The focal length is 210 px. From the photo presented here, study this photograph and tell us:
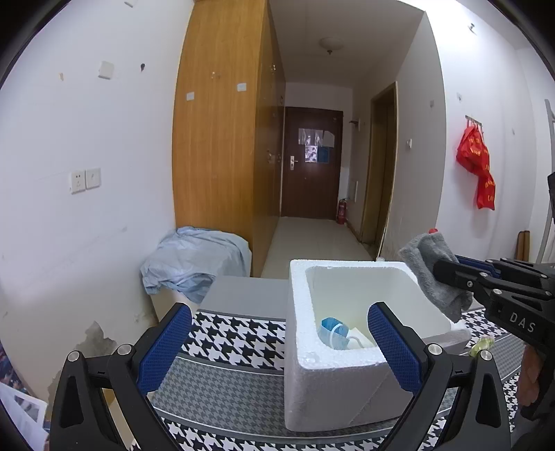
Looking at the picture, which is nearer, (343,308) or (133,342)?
(343,308)

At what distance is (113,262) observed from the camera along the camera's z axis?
2.682 ft

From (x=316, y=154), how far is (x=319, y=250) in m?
1.914

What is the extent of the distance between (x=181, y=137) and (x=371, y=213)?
243.8 cm

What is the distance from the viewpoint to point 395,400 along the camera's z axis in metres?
0.157

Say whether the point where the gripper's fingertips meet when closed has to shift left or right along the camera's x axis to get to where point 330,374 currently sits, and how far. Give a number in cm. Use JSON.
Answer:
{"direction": "right", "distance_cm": 3.6}

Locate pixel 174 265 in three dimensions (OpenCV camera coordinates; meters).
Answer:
(-0.565, 0.130, 1.057)

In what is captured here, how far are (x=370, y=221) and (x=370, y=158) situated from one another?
0.858 meters

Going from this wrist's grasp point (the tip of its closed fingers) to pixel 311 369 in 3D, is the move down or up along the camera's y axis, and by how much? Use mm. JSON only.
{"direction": "down", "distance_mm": 53}

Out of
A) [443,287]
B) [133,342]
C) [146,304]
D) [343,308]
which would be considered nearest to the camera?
[443,287]

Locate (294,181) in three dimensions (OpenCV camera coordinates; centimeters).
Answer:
(27.1, -106.3, 373.5)

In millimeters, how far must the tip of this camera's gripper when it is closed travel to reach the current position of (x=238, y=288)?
387

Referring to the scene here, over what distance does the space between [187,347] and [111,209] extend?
0.871 m

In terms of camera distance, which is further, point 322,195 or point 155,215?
point 322,195

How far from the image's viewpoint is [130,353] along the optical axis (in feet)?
0.199

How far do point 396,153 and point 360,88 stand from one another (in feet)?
5.956

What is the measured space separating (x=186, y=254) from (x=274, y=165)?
1.744 m

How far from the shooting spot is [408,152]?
1.536 meters

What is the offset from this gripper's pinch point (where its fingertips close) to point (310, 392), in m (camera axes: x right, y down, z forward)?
(0.025, 0.085, 0.007)

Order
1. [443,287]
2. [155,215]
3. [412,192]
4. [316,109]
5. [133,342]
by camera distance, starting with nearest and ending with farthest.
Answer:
[443,287] < [133,342] < [155,215] < [412,192] < [316,109]

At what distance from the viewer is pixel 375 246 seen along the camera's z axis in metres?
2.557

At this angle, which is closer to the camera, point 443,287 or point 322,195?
point 443,287

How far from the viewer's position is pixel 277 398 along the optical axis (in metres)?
0.239

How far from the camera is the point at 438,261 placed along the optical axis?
0.456 ft

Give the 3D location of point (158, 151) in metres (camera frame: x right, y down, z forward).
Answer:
(-0.758, -0.561, 1.101)

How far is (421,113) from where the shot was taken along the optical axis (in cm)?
121.1

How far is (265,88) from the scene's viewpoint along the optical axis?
1.350m
